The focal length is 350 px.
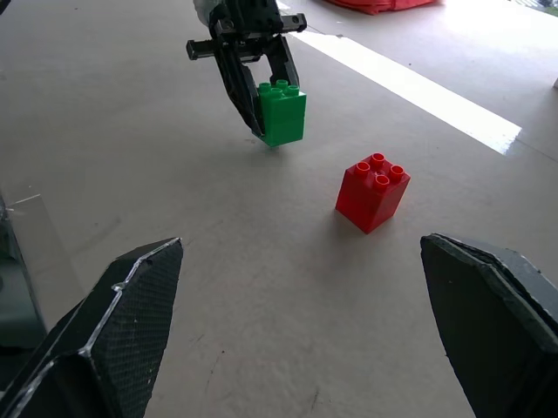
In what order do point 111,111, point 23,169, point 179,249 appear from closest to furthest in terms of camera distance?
point 179,249 < point 23,169 < point 111,111

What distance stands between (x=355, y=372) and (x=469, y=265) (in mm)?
119

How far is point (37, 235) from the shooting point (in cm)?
21.6

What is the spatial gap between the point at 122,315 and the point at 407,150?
277 millimetres

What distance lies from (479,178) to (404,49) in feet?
0.779

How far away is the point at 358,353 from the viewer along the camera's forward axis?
17.6 cm

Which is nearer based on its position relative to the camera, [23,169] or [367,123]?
[23,169]

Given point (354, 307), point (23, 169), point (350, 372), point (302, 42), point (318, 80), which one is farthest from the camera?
point (302, 42)

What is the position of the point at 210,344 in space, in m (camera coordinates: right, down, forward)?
(-0.032, 0.070, 0.176)

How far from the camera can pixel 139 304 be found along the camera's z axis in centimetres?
7.3

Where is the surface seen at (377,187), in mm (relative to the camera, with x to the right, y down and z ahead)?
(64, -14, 211)

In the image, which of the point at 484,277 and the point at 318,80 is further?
the point at 318,80

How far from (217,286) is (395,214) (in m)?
0.133

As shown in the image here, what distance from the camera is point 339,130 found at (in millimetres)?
307

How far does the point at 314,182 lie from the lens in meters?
0.261

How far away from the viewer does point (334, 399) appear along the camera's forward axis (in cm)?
16.2

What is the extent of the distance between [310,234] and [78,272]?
143mm

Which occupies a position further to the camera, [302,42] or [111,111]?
[302,42]

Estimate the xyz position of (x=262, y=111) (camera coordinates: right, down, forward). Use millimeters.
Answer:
(-8, -74, 259)

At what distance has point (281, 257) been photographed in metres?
0.214

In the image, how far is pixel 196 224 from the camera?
22.8cm

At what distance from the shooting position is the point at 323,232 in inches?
9.01

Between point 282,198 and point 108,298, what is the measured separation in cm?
18.8
